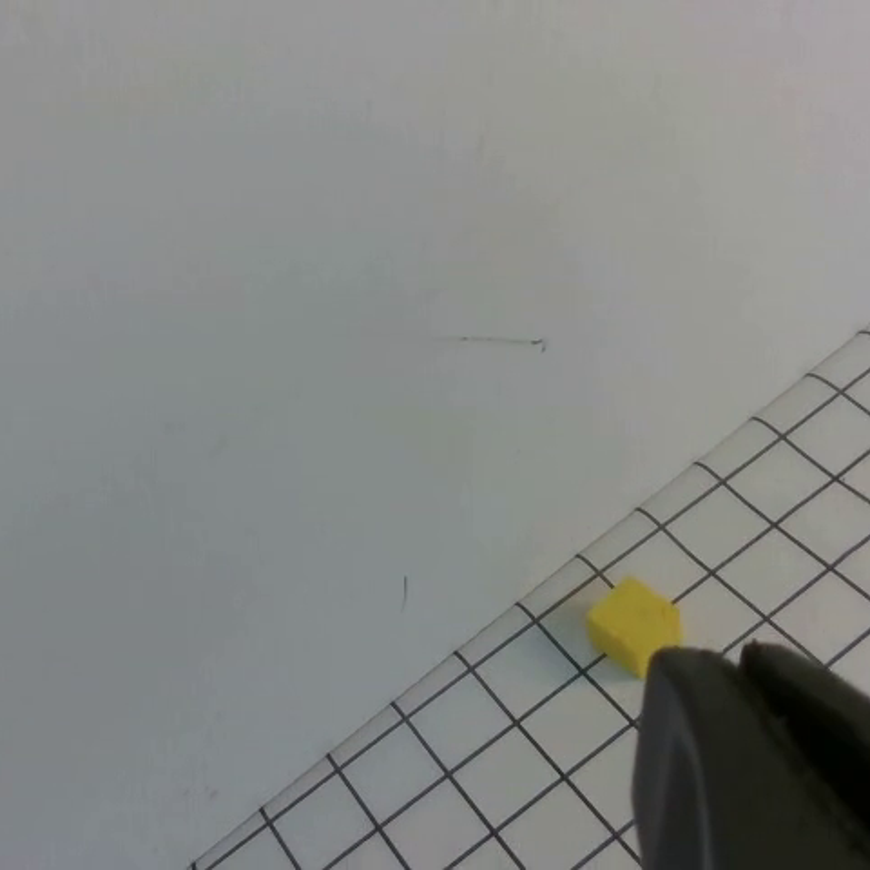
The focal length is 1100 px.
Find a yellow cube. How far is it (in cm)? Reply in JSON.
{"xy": [631, 624], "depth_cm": 59.3}
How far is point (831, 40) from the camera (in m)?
0.53
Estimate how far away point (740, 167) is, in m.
0.54
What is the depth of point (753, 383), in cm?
65.9
